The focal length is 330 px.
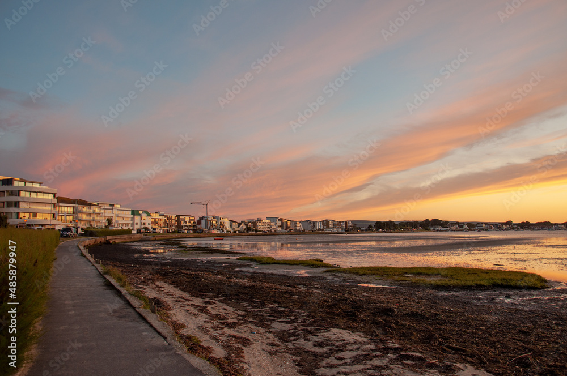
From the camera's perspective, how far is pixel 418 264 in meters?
36.4

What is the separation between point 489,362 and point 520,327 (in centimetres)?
451

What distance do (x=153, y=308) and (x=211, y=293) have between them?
728 centimetres

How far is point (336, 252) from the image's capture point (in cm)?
5466

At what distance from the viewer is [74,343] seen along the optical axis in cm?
784

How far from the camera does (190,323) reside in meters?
11.6

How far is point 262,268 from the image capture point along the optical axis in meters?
32.7

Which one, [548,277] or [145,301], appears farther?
[548,277]

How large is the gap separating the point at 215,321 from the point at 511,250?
60.9m

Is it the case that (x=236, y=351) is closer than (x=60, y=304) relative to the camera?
Yes

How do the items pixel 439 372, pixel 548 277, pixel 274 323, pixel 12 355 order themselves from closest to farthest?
pixel 12 355 → pixel 439 372 → pixel 274 323 → pixel 548 277

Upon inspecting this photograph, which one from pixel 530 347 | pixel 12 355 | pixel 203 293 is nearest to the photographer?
pixel 12 355

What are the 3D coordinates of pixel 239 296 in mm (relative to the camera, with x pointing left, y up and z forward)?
(2278, -5629, 17219)

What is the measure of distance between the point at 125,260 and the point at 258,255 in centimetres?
1898

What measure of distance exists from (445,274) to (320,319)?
56.7 feet

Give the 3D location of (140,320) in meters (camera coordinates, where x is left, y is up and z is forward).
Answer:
(4.30, -3.99, 9.97)

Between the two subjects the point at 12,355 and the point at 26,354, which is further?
the point at 26,354

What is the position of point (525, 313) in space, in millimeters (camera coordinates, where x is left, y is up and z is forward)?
(-10256, -5350, 14086)

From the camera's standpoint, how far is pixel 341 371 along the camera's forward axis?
8.05 m

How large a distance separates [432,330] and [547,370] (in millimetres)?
3345

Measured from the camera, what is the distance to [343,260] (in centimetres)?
4112

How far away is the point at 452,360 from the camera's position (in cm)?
881

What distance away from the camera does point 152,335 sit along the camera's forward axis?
8.60 m
